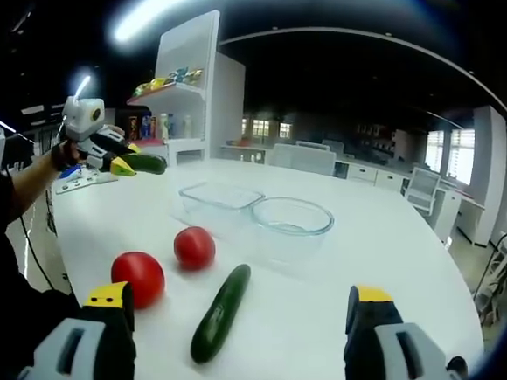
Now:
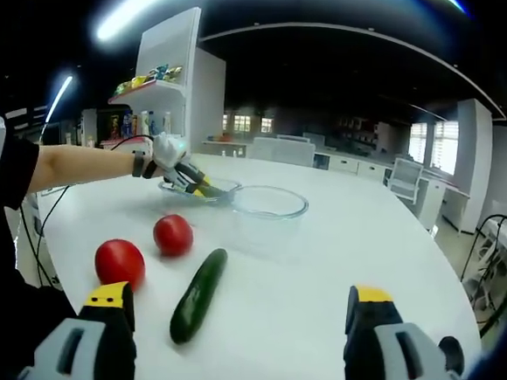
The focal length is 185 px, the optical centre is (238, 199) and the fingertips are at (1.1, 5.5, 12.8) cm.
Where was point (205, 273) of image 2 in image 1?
[229, 290]
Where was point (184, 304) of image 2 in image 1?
[206, 324]
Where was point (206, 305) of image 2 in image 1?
[229, 324]
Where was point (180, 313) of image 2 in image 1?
[202, 332]
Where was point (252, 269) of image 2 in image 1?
[276, 286]
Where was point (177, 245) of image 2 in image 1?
[198, 259]
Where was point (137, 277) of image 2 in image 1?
[156, 291]
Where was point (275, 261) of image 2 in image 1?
[300, 278]
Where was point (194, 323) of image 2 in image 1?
[216, 343]
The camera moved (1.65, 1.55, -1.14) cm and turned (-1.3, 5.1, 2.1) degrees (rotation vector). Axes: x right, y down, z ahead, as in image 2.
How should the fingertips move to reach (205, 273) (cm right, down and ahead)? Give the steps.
Match in image 1: (229, 290)
Lens distortion: too large to triangulate
Depth ~ 21.4 cm
Right of the camera ~ -4.1 cm
Down from the camera ~ 9.2 cm
From the fingertips = (right, down, depth) - fingertips = (-4.1, 9.2, 21.4) - (1.1, 5.5, 12.8) = (-5.2, 3.7, 8.6) cm
Would the fingertips close on that exact spot? no
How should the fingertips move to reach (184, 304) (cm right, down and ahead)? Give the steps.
Match in image 1: (206, 324)
Lens distortion: too large to triangulate
Depth ~ 16.5 cm
Right of the camera ~ -5.7 cm
Down from the camera ~ 11.0 cm
From the fingertips = (right, down, depth) - fingertips = (-5.7, 11.0, 16.5) - (1.1, 5.5, 12.8) = (-6.8, 5.5, 3.7) cm
Would the fingertips close on that exact spot? no
